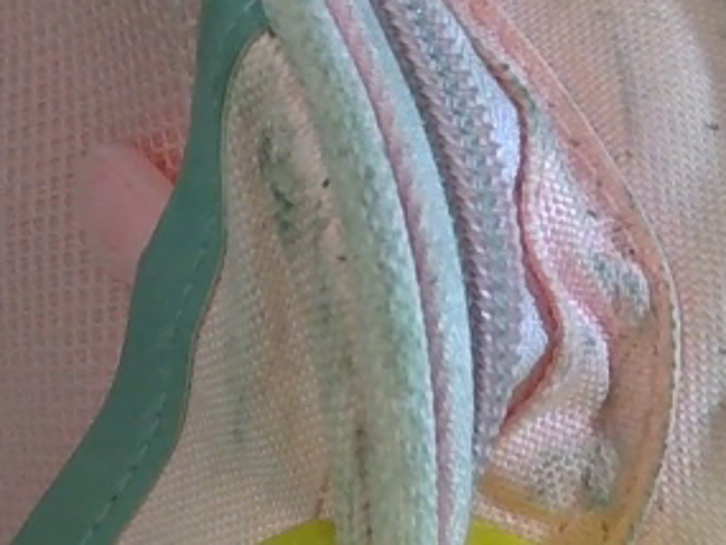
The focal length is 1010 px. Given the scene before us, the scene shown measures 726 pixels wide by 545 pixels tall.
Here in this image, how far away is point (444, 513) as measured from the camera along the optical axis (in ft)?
0.241

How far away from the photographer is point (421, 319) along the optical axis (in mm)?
71

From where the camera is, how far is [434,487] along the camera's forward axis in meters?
0.072

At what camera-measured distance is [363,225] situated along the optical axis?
0.230ft

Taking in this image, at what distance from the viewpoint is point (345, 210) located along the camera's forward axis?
71mm
